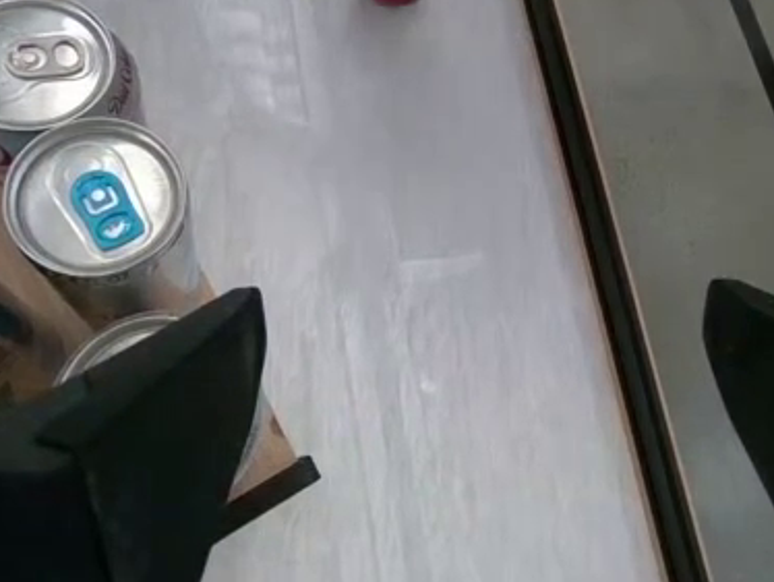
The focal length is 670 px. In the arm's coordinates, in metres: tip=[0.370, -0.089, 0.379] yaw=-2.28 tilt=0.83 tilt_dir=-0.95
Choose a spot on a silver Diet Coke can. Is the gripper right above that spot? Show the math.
Silver Diet Coke can: pixel (96, 206)
Going straight down, the gripper lands at: (289, 474)
Offset right in the picture ≈ -0.086 m
Offset up in the picture ≈ 0.057 m
Picture right, in the arm's axes = (cos(yaw), sin(yaw)) = (cos(-2.28), sin(-2.28)) = (-0.651, -0.759)
Picture up, in the arm's axes = (-sin(yaw), cos(yaw)) = (0.759, -0.651)
Move = offset right · picture right + offset up · picture up = -0.086 · (-0.651, -0.759) + 0.057 · (0.759, -0.651) = (0.099, 0.028) m
New position = tip + move = (0.370, -0.089) + (0.099, 0.028) = (0.469, -0.061) m
Length of the move = √(0.099² + 0.028²) = 0.103 m
Lined up (within 0.02 m)? 0.103 ≥ 0.02, so no
